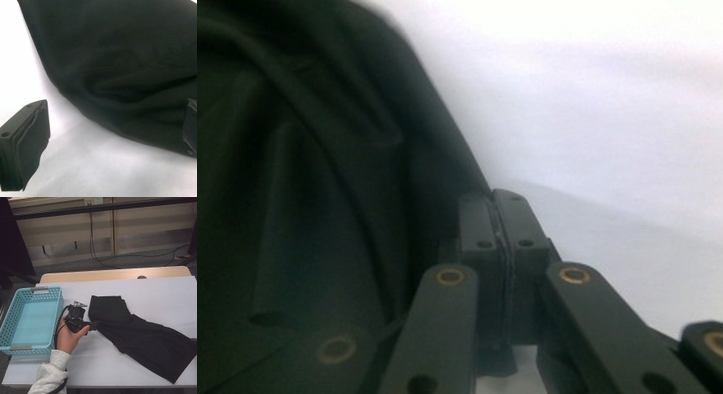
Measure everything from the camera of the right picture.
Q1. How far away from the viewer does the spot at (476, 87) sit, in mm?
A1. 158

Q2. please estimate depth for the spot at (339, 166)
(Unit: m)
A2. 0.148

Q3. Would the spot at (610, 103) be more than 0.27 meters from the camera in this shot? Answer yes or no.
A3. no

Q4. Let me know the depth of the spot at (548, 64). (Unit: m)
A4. 0.150

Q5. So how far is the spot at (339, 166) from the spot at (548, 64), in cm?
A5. 9.7

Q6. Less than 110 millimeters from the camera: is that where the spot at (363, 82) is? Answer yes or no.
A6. no

